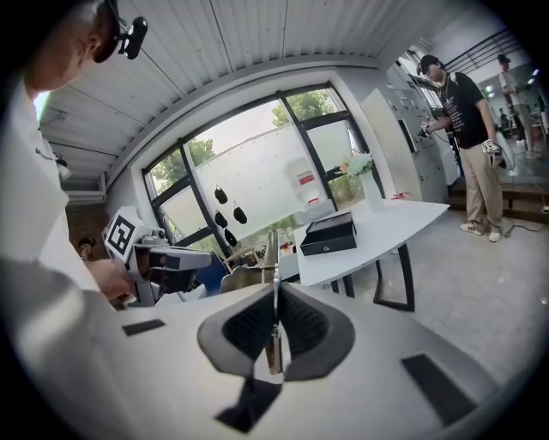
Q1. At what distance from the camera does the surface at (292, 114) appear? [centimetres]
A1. 158.3 centimetres.

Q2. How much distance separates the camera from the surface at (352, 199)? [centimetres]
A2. Roughly 200.1 centimetres from the viewpoint.

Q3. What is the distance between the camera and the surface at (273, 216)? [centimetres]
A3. About 185.5 centimetres.

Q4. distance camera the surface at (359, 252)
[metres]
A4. I'd estimate 0.412 metres.

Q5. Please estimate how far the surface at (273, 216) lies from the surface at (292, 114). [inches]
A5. Roughly 60.7 inches in a straight line.

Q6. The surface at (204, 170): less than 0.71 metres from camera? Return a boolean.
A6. false

